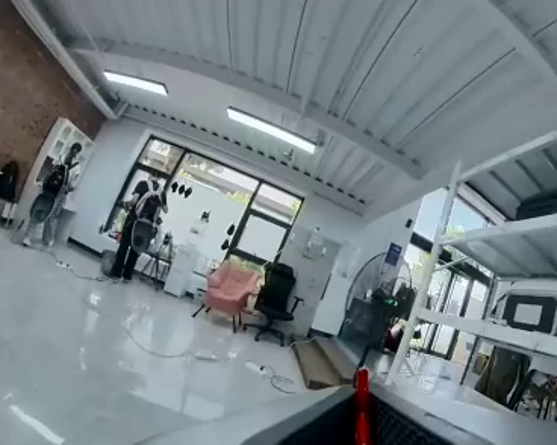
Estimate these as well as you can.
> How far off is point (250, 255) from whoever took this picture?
434.3 centimeters.
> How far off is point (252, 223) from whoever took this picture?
446.6 centimeters.
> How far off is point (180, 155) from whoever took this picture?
477.1 centimeters.
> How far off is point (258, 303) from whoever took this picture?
330.4 centimeters.
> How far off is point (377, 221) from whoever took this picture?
441.1 centimeters.
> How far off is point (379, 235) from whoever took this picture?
435.2 centimeters.
